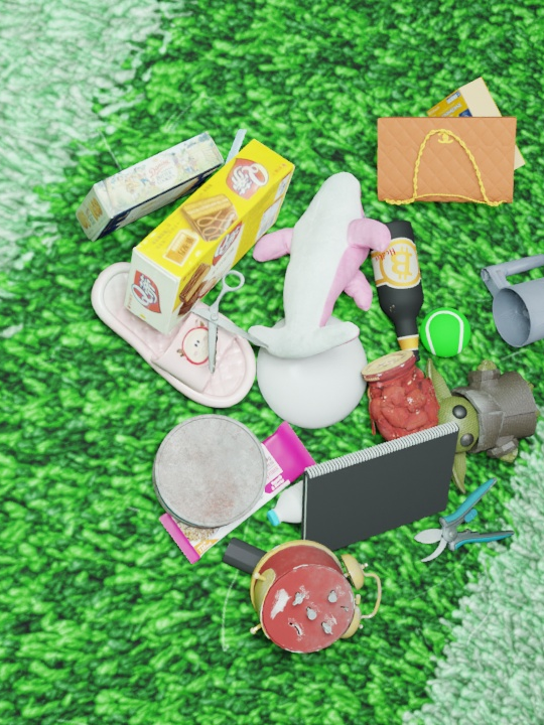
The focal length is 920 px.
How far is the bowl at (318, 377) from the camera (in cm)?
115.6
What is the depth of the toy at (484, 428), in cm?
121.5
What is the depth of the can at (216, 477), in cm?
108.4
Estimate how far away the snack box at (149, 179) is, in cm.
104.7
